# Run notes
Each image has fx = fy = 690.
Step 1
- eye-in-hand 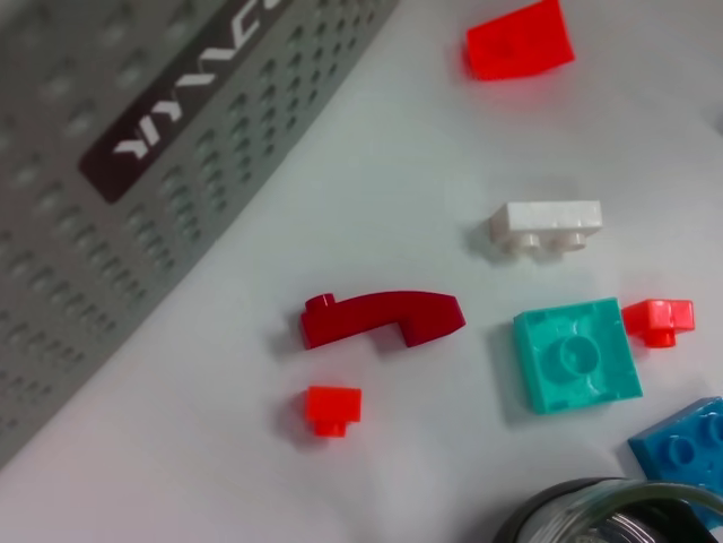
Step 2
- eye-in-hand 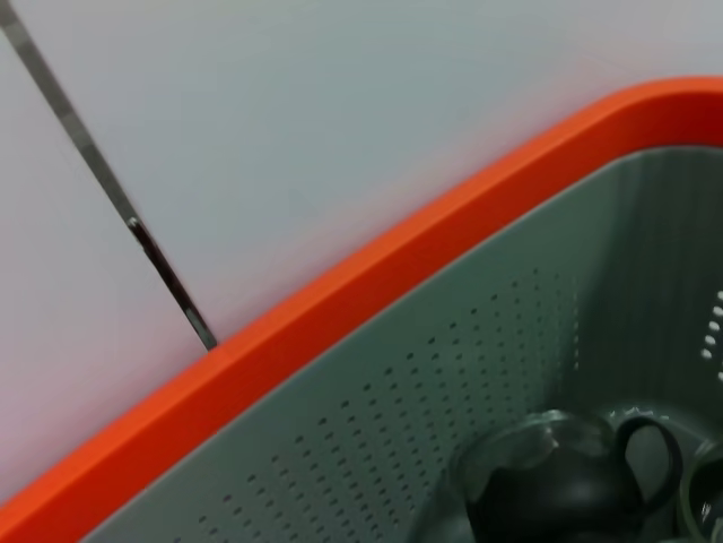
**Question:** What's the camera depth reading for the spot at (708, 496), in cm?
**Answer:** 30.1 centimeters

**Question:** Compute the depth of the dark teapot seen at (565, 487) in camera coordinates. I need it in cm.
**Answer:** 27.9 centimeters

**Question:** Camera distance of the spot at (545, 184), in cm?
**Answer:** 24.0 centimeters

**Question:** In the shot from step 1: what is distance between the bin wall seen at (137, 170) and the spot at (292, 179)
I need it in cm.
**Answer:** 10.6 centimeters

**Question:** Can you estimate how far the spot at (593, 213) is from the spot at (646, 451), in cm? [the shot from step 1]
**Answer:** 7.5 centimeters

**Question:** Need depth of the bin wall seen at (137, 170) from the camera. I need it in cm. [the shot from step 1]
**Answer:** 12.2 centimeters

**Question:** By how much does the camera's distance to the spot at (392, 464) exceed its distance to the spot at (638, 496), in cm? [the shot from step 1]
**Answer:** 4.1 centimeters

